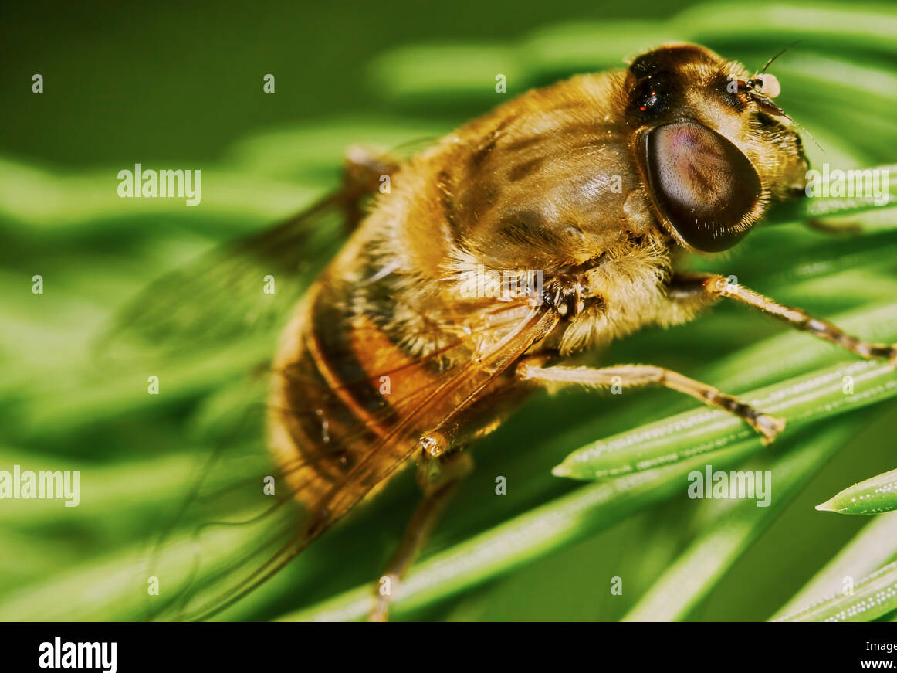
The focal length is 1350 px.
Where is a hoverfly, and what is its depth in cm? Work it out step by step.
Position in the image: (505, 339)
Edge pixels: (161, 550), (776, 92)
Apparent span = √((776 − 161)² + (550 − 92)²) = 767 px
Physical span ≈ 1.4 cm
Distance = focal length × physical span ÷ apparent span = 1350 × 1.4 ÷ 767 = 2.5 cm
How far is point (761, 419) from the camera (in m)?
0.021
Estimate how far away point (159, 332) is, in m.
0.029
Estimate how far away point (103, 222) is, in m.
0.027
